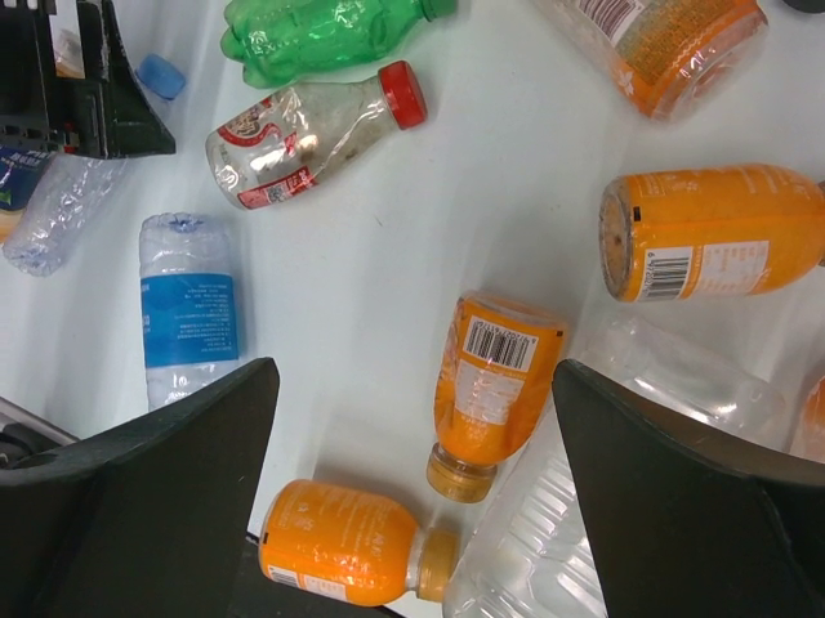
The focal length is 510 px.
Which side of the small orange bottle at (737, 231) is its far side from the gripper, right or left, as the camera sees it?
Right
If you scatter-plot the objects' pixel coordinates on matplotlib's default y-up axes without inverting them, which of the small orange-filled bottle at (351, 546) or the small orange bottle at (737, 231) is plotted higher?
The small orange-filled bottle
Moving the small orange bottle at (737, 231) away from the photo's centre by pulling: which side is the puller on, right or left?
Right
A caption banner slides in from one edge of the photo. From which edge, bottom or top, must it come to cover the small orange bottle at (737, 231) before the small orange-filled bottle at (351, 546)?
Top
